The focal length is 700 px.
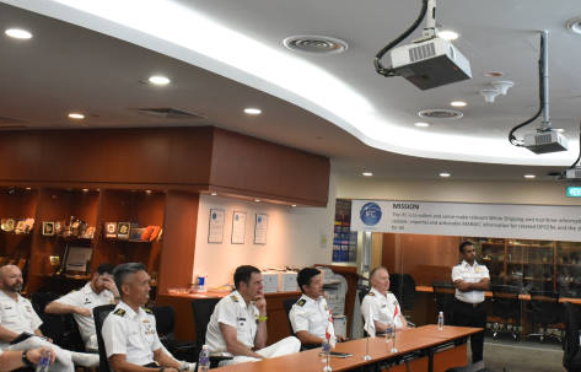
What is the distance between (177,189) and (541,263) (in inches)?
283

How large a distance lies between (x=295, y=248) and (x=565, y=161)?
4.31 m

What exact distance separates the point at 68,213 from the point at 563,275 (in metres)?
8.18

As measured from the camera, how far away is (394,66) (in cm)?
306

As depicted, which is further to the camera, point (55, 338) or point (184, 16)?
point (55, 338)

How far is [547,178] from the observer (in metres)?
11.9

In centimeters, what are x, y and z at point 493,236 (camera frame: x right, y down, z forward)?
(320, 80, 1087)

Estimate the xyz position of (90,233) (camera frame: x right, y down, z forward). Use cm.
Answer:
(-243, 58, 910)

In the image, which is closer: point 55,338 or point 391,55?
point 391,55

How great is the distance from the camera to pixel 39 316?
6.58 metres

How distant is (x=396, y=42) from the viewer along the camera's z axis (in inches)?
127

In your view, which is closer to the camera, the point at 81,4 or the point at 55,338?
the point at 81,4

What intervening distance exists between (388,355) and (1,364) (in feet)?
8.21

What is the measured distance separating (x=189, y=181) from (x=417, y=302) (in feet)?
19.9

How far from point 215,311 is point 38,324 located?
1614 mm

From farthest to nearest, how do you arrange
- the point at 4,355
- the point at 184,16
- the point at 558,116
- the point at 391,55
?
the point at 558,116, the point at 184,16, the point at 4,355, the point at 391,55

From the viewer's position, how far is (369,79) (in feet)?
22.3

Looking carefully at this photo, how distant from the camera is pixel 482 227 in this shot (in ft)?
36.0

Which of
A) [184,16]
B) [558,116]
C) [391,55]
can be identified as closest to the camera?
[391,55]

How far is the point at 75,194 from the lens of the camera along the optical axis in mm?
9630

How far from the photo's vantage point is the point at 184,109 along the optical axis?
7.21 meters

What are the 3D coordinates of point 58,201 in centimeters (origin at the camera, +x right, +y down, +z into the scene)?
(-297, 19, 960)

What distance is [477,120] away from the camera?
861cm
